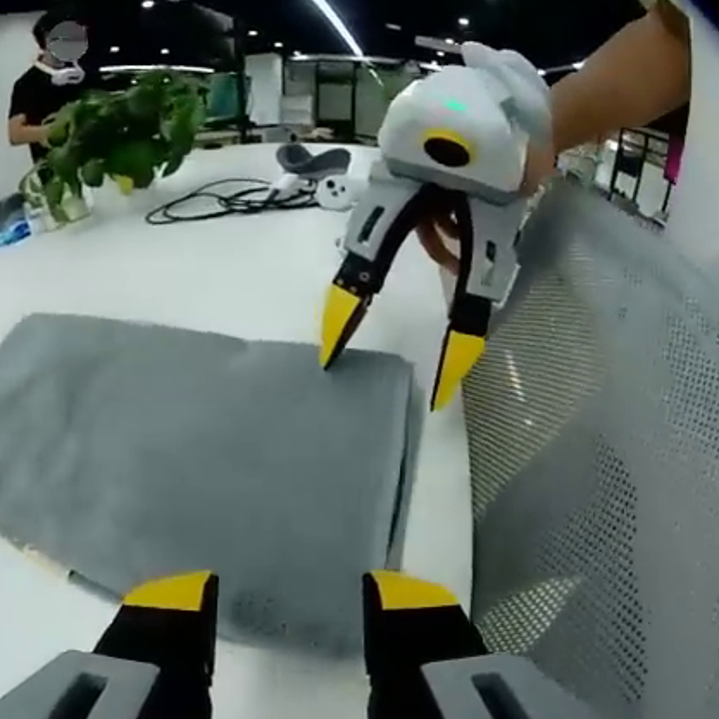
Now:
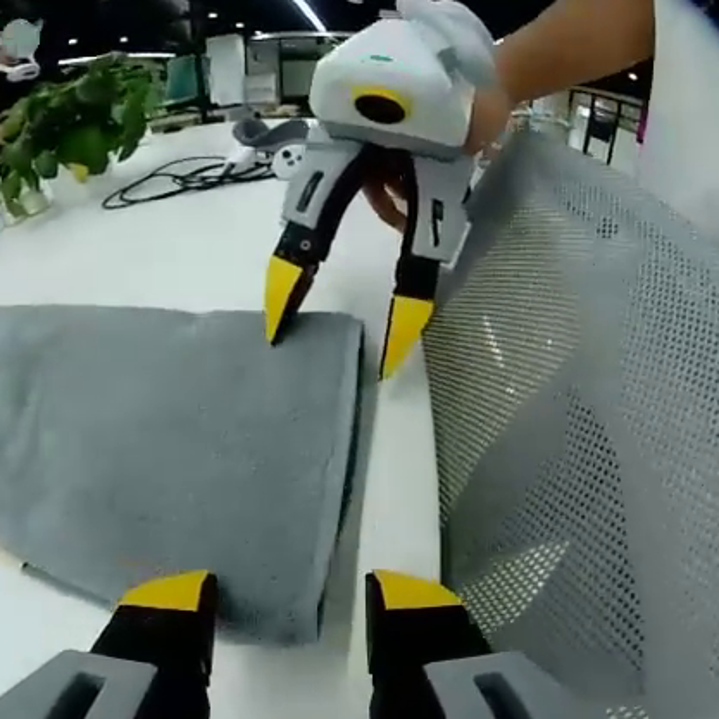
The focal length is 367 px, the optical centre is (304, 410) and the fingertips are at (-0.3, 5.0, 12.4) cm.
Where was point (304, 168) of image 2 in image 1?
[363, 202]
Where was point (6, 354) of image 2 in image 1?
[51, 363]
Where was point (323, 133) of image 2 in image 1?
[385, 170]
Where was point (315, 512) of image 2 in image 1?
[363, 539]
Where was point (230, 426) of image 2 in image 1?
[279, 453]
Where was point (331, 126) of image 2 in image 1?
[396, 164]
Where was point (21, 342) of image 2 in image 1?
[67, 352]
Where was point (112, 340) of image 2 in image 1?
[164, 359]
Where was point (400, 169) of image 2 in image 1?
[452, 209]
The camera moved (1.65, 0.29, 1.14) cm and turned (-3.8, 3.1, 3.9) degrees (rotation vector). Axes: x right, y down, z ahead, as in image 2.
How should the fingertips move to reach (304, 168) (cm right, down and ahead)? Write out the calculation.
Same point in image 1: (363, 202)
Lens distortion: too large to triangulate
Depth: about 17.6 cm
Right of the camera: about 0.0 cm
Down from the camera: about -13.8 cm
Offset = (right, down, depth) - fingertips = (0.0, -13.8, 17.6) - (-0.3, 5.0, 12.4) = (0.3, -18.8, 5.2) cm
Between the fingers? no
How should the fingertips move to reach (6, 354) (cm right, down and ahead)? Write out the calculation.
Same point in image 1: (51, 363)
Lens distortion: too large to triangulate
Depth: about 20.1 cm
Right of the camera: about -22.0 cm
Down from the camera: about -4.1 cm
Offset = (right, down, depth) - fingertips = (-22.0, -4.1, 20.1) - (-0.3, 5.0, 12.4) = (-21.7, -9.1, 7.7) cm
Between the fingers? no
